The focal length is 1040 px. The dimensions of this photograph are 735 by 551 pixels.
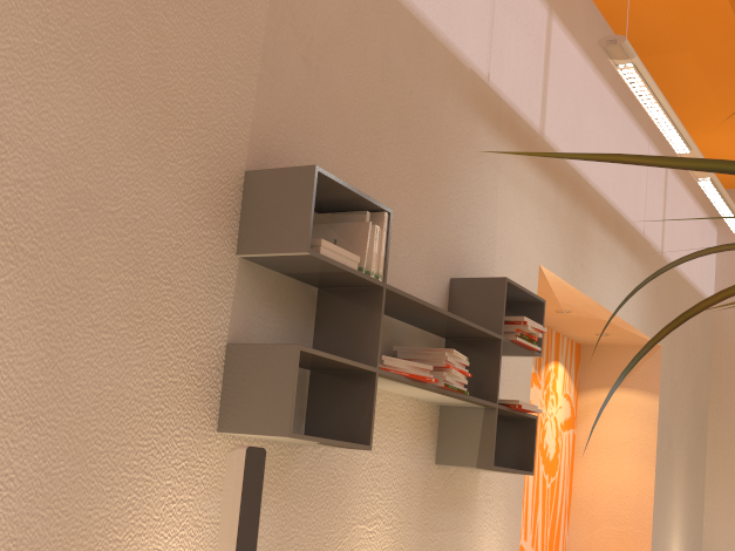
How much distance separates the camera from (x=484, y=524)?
15.5ft

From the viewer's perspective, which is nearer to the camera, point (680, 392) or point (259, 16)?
point (259, 16)

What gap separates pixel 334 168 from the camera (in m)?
3.61

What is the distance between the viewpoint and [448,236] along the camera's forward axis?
4.42m

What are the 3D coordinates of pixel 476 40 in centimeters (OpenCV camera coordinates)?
(48, -104, 471)

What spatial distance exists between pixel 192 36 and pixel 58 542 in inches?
56.1

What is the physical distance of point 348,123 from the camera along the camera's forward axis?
12.1 feet

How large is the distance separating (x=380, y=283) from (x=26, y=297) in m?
1.28

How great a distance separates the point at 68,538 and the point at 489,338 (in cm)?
220

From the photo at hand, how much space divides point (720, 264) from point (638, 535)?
2980 mm

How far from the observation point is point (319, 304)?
3481mm

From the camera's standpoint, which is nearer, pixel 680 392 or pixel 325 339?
pixel 325 339

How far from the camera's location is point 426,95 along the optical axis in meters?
4.25

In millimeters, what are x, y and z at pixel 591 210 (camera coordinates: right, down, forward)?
(1307, -376, 6176)

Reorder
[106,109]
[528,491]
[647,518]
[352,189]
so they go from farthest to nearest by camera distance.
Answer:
[647,518] > [528,491] > [352,189] > [106,109]

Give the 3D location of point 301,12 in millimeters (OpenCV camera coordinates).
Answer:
(-216, -855, 3448)

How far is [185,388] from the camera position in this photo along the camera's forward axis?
9.42 ft

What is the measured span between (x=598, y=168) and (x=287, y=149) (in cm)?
337

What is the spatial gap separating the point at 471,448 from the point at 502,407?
211 millimetres

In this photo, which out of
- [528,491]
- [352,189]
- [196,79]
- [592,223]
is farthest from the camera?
[528,491]

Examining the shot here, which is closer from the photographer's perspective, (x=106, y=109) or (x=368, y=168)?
(x=106, y=109)

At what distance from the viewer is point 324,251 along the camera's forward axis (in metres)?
3.07

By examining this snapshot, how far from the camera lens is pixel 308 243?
2982mm
